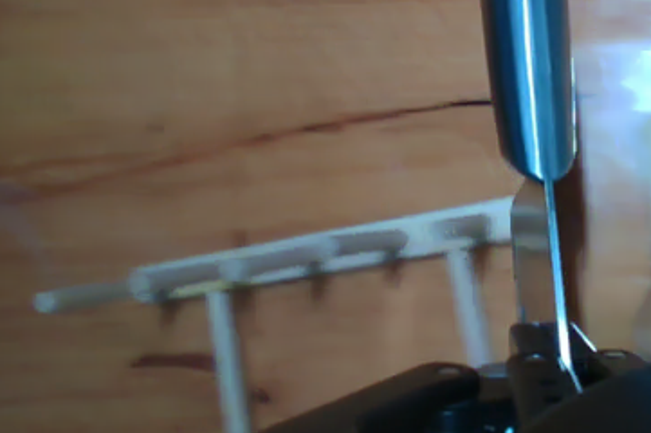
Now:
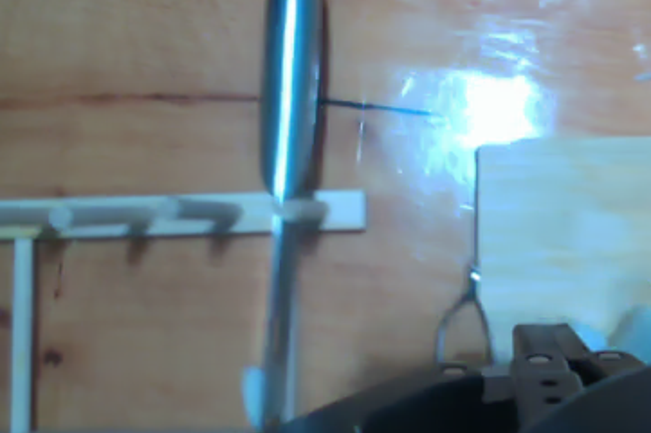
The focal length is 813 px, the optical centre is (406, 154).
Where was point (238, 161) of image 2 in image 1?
[397, 180]
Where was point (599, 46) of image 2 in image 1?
out of view
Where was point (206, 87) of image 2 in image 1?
[353, 112]
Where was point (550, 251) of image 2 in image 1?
out of view
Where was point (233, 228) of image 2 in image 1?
[401, 254]
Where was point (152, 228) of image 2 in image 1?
[325, 266]
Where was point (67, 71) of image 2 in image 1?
[224, 121]
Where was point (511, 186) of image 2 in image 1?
out of view
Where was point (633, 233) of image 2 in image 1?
out of view
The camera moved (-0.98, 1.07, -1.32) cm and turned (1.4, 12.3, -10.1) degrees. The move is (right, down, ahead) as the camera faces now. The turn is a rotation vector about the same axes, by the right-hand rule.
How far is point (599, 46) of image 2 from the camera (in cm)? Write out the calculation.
In image 1: out of view, so can't triangulate
Depth by eye ~ 42.0 cm
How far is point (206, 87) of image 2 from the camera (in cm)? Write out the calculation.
In image 1: (353, 112)
Lens distortion: small
With the camera's turn undone = (353, 112) rotated by (-1.4, -12.3, 10.1) degrees = (180, 106)
Parallax in x = 180 - 206 = -26 px
Pixels from centre = 180 - 406 = -226 px
Depth = (focal length * move right - pixels from centre * move ahead) / parallax = (813 * (-0.98) - (-226) * (-1.32)) / (-26) = (-796.74 - 298.32) / (-26) = -1095.06 / (-26) = 42.1 cm
